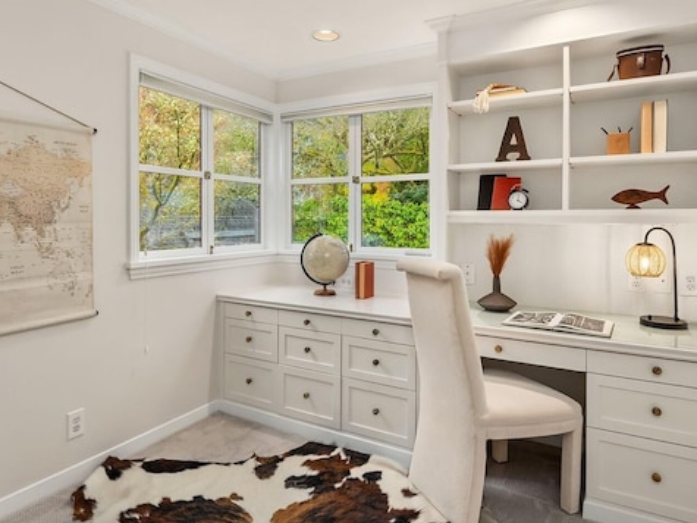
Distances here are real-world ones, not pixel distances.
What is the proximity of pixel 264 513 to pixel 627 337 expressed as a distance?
172 cm

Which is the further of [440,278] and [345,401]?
[345,401]

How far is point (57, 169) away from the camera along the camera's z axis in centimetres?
227

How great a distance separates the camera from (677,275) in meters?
2.51

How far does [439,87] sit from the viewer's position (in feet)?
9.10

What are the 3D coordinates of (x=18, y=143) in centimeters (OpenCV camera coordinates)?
(-140, -50, 210)

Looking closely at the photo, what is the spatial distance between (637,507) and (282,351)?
6.20 ft

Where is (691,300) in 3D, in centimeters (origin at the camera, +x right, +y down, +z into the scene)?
(167, 19, 247)

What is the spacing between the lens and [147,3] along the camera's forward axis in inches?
100

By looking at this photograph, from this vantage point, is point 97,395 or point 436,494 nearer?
point 436,494

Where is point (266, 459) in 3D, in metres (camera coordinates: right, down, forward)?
(-0.43, 1.03, 2.59)

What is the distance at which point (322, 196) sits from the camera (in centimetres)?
368

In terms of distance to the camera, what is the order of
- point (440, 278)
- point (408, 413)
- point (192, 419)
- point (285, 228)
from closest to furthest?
point (440, 278) < point (408, 413) < point (192, 419) < point (285, 228)

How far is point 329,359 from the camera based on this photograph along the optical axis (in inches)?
111

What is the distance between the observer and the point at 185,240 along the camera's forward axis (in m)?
3.12

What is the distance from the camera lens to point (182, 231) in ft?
10.2

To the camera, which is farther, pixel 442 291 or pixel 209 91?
pixel 209 91

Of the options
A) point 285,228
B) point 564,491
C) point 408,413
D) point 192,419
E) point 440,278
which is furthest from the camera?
point 285,228

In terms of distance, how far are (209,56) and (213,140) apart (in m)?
0.51

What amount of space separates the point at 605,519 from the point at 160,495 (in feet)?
6.30

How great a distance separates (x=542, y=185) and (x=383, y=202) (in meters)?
1.06

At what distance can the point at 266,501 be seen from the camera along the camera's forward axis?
2.21 metres

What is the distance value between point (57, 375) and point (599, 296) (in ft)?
8.96
